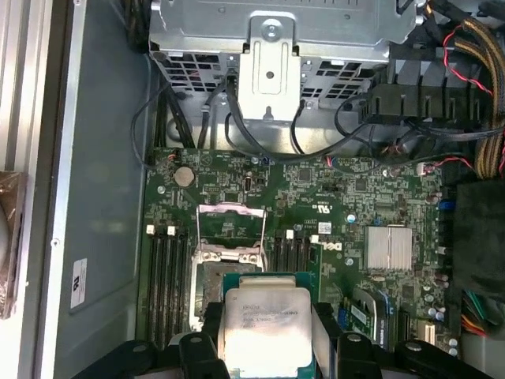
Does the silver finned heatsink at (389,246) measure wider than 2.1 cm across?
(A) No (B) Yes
(B) Yes
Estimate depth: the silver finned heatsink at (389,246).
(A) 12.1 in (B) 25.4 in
(A) 12.1 in
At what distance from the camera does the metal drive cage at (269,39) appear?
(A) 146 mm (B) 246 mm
(B) 246 mm
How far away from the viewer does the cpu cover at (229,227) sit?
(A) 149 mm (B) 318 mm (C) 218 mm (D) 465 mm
(B) 318 mm
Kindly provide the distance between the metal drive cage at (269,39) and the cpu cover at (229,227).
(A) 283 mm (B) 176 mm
(B) 176 mm
